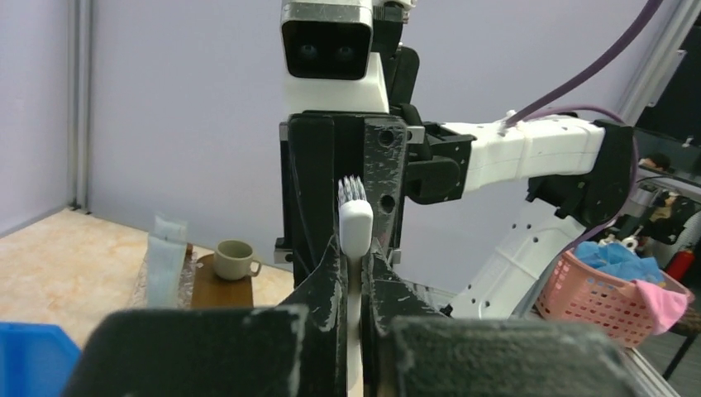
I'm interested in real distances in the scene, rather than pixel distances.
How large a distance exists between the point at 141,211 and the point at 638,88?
103.1 cm

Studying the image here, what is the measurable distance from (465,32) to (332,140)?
58.1cm

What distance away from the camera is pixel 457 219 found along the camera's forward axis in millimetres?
782

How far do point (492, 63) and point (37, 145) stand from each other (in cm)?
85.8

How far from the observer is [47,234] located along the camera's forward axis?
2.068 feet

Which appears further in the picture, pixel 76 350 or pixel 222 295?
pixel 222 295

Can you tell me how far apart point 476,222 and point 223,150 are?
563mm

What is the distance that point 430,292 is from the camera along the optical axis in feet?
2.668

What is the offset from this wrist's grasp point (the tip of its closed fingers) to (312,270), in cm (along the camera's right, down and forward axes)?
(-2.4, 1.9, 4.5)

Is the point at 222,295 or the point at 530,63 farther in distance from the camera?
the point at 530,63

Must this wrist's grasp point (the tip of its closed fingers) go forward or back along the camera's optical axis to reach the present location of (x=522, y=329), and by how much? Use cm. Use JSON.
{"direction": "back", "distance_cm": 11.7}

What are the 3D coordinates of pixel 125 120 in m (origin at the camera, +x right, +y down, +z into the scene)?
(-0.475, -0.161, 0.727)

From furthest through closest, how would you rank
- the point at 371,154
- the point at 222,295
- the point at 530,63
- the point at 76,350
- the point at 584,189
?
the point at 530,63
the point at 222,295
the point at 584,189
the point at 76,350
the point at 371,154

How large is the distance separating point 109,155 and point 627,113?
1.038 metres

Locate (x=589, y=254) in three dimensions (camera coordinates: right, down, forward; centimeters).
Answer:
(57.3, 13.7, 86.9)

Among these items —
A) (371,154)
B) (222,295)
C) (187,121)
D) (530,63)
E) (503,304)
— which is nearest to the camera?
(371,154)

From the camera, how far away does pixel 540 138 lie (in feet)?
1.157

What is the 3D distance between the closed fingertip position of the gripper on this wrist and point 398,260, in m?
0.080

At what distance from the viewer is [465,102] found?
687mm

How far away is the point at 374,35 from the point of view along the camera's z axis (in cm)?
17.5

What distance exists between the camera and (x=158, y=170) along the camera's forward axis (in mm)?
761

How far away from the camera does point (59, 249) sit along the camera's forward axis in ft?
1.980

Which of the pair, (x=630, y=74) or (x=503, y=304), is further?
(x=630, y=74)

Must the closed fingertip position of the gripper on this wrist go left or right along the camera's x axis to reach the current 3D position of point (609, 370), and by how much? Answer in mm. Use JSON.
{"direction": "right", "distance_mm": 22}

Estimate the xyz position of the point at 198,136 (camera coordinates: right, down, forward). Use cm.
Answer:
(-32.5, -12.9, 73.4)

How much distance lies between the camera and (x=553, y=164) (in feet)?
1.224

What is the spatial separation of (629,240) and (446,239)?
82.7 cm
